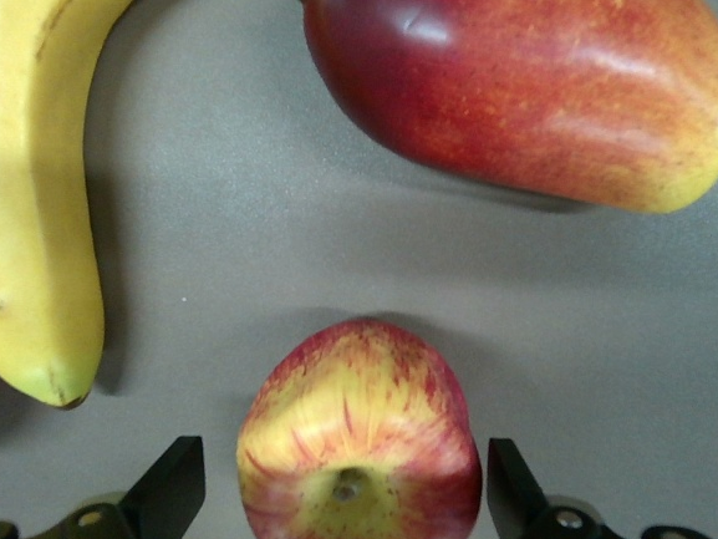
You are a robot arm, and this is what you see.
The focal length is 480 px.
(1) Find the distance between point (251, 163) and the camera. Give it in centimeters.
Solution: 17 cm
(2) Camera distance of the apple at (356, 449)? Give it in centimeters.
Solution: 12 cm
